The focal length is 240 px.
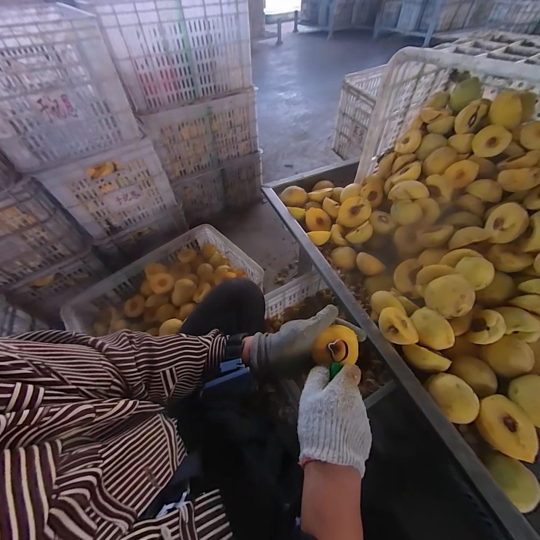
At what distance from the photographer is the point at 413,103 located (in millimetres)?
595

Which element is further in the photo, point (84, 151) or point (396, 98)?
point (84, 151)

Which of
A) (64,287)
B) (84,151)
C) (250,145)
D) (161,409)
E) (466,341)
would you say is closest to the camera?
(161,409)

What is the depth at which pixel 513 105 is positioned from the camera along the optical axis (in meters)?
0.491

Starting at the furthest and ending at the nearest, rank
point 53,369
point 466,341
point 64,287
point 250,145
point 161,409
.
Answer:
point 250,145 > point 64,287 > point 466,341 > point 161,409 > point 53,369

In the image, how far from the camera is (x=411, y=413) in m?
0.666

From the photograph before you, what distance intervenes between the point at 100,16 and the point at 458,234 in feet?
3.650

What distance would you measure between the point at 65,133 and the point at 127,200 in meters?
0.234

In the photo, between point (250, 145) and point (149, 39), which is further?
point (250, 145)

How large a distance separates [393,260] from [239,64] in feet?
3.258

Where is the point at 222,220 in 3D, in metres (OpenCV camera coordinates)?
(-0.267, -0.282, 1.337)

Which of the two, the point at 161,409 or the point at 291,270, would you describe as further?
the point at 291,270

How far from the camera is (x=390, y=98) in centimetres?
52.2

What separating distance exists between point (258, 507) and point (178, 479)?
155 mm

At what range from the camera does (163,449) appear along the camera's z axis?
0.255 metres

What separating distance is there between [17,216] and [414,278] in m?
1.044

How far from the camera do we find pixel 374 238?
591 millimetres

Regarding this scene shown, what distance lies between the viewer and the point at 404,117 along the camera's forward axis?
597 mm

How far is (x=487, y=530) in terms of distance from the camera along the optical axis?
56.5 cm

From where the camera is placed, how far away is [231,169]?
119.4cm

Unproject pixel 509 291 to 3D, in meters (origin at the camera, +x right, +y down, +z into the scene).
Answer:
(0.443, 0.040, 0.437)

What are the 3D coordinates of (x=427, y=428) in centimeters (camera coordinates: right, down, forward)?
(43.1, 43.5, 64.7)

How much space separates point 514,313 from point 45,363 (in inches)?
26.24
